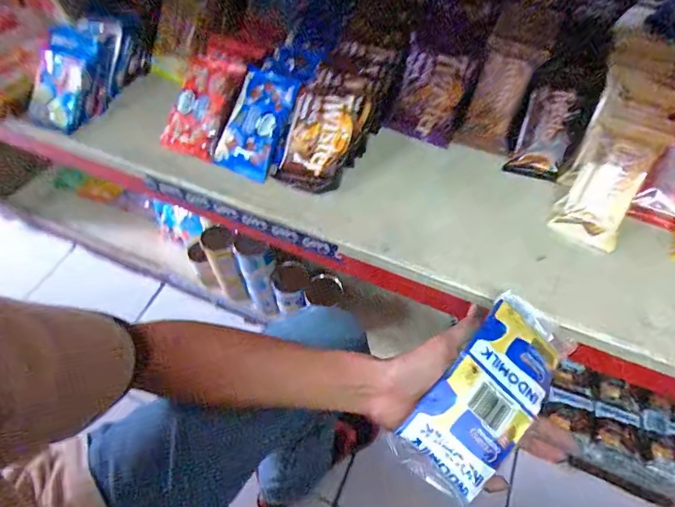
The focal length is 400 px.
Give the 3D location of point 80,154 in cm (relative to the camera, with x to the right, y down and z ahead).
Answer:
(-39.4, -15.2, 61.2)

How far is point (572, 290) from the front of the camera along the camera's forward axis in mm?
553

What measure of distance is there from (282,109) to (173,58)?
278 millimetres

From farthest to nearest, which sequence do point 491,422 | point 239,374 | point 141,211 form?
point 141,211
point 239,374
point 491,422

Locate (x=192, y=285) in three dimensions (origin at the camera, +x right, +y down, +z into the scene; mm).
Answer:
(-357, 78, 982)

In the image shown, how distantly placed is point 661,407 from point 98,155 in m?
1.029

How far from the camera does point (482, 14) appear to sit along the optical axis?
525 millimetres

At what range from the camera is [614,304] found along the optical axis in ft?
1.768

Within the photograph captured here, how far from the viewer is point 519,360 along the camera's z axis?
0.367 metres

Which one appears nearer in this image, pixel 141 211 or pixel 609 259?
pixel 609 259

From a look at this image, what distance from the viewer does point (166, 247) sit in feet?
3.405

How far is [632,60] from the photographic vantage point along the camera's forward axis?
490 mm

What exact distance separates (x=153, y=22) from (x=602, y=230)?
0.817 meters

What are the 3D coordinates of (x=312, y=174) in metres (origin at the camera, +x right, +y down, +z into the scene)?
(-0.034, -0.106, 0.538)

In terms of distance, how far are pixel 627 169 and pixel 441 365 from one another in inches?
13.14

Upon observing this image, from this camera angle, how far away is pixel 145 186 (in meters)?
0.601

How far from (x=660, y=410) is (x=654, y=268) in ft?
1.174

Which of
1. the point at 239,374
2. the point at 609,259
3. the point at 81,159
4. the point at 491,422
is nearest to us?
the point at 491,422

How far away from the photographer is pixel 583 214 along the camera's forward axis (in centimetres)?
48.4

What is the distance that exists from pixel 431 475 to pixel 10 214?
1.259 metres

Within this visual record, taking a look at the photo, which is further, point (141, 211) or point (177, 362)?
point (141, 211)

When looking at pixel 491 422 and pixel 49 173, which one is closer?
pixel 491 422

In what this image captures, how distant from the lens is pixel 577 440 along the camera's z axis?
0.685 meters
